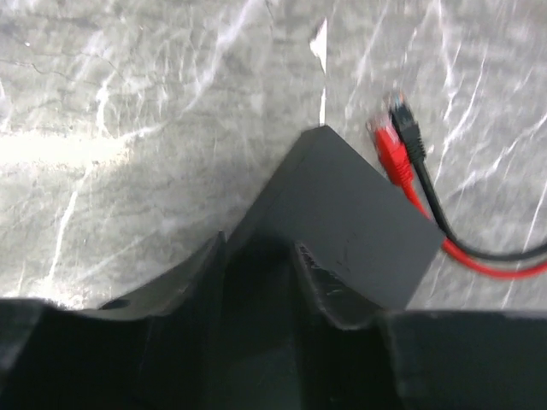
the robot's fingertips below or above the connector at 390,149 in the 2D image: Below.
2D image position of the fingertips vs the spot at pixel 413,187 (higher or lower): Lower.
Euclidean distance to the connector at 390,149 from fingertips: 9.7 cm.
